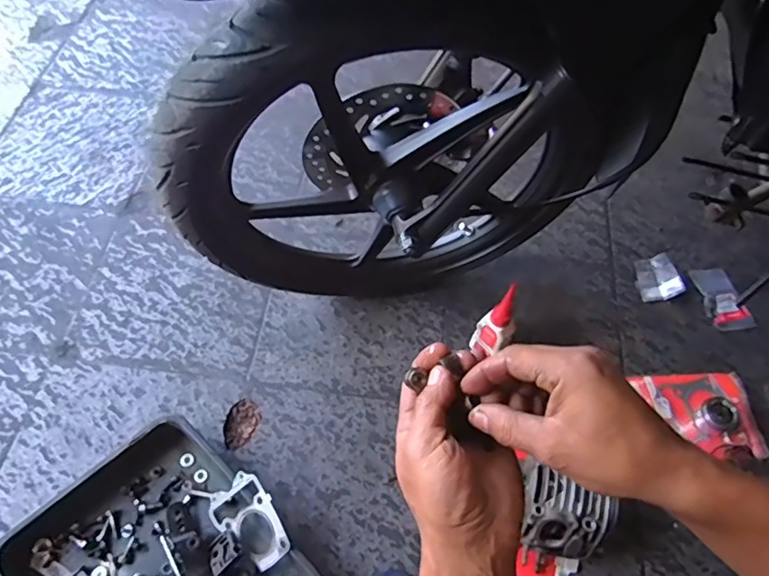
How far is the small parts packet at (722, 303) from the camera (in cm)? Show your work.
Edge pixels: (701, 269), (738, 330)
True size ~ 12.7 cm
Apparent size = sqrt((738 - 701)**2 + (330 - 269)**2) = 71 px
Focal length ~ 540 px
Distance = focal length * true size / apparent size = 540 * 12.7 / 71 = 96.6 cm
